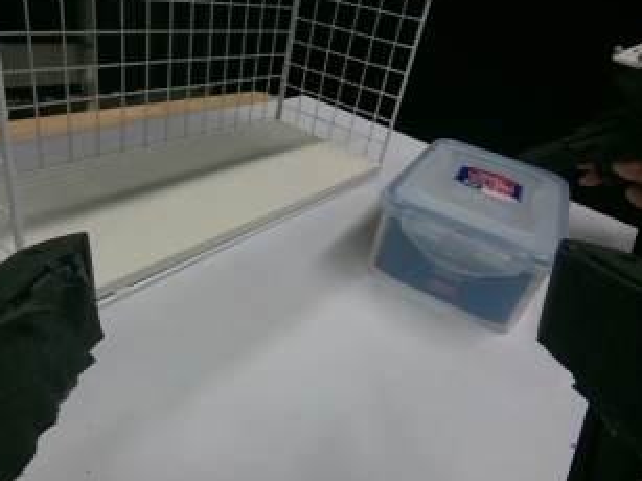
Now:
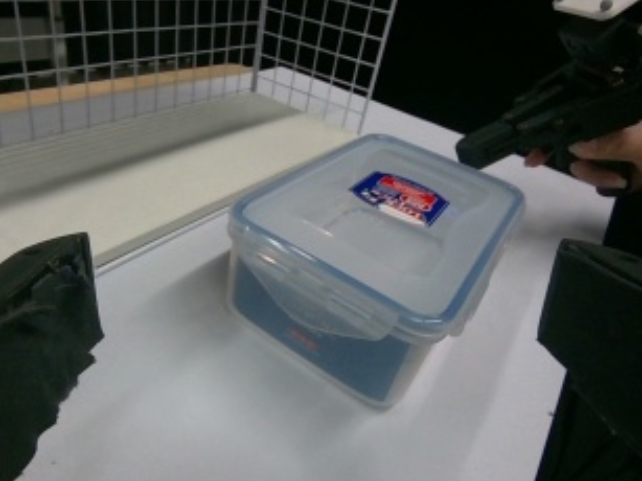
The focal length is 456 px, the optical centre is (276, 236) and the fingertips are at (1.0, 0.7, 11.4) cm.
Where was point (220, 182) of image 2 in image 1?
[247, 207]
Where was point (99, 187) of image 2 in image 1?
[132, 208]
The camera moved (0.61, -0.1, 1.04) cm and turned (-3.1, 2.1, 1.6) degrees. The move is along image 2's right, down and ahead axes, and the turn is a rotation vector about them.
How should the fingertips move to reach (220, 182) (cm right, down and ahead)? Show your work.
Same point in image 1: (247, 207)
Lens distortion: small
With the camera's turn undone = (247, 207) rotated by (3.1, -2.1, -1.6) degrees = (229, 183)
Parallax in x = 229 − 220 = 9 px, too small to triangulate
Estimated depth ≈ 36.4 cm
Right of the camera = (x − centre x) × depth ÷ focal length = (220 − 276) × 36.4 ÷ 456 = -4.5 cm
Down from the camera = (y − centre y) × depth ÷ focal length = (182 − 236) × 36.4 ÷ 456 = -4.3 cm
From the fingertips = (right, down, depth) − fingertips = (-4.5, -4.3, 36.4) − (1.0, 0.7, 11.4) = (-5.5, -5.0, 25.0) cm
Would the fingertips close on that exact spot? no
